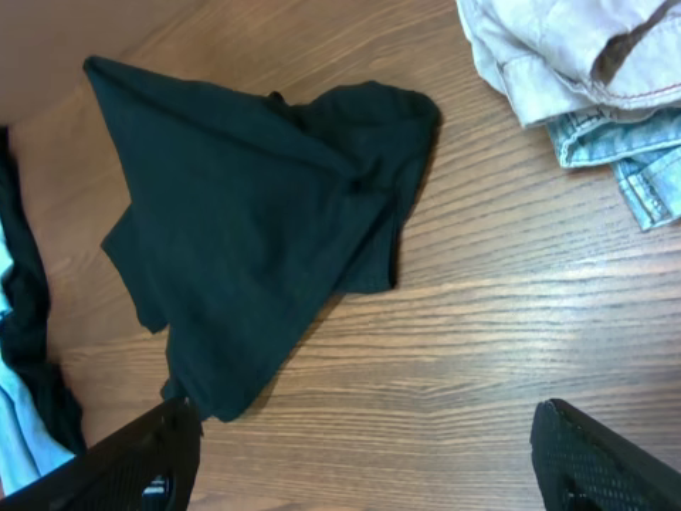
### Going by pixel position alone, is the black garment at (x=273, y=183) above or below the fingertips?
above

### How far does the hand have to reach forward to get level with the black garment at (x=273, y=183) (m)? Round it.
0.32

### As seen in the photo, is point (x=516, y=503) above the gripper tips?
no

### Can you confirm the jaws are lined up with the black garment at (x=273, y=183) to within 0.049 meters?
no

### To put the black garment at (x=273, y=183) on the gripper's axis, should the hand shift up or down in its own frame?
down

